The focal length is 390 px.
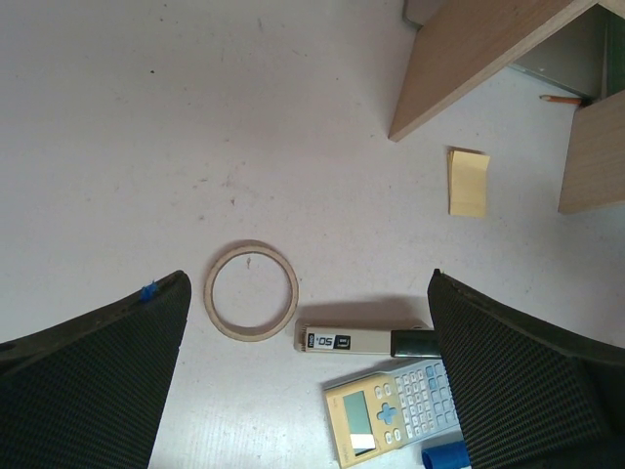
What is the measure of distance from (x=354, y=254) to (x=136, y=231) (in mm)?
219

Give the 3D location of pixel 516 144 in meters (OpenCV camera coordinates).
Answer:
(0.261, -0.115, 0.488)

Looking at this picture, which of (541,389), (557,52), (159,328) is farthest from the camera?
(557,52)

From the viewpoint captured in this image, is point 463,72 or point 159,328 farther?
point 463,72

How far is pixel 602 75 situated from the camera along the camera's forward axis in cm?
52.4

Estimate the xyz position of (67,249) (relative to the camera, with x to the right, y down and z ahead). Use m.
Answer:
(-0.220, 0.014, 0.341)

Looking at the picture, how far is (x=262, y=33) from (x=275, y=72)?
46 millimetres

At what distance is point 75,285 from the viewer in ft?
1.115

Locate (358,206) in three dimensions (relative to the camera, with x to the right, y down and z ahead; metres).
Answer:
(0.050, -0.030, 0.421)

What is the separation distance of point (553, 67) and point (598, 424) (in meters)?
0.574

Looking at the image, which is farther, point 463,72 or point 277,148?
point 277,148

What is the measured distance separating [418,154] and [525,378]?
0.394 meters

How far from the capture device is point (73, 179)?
1.145 ft

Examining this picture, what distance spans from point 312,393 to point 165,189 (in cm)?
24.8

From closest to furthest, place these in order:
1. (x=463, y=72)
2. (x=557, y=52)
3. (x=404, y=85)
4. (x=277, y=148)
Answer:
(x=463, y=72), (x=277, y=148), (x=404, y=85), (x=557, y=52)

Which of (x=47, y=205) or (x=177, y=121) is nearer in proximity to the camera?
(x=47, y=205)

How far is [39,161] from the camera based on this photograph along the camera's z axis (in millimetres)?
343

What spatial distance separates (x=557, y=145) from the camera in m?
0.506

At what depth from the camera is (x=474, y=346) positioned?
0.345 ft

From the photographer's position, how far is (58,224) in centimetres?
34.2

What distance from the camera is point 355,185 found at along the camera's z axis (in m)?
0.423

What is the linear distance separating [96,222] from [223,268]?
122 millimetres

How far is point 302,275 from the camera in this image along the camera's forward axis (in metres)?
0.395
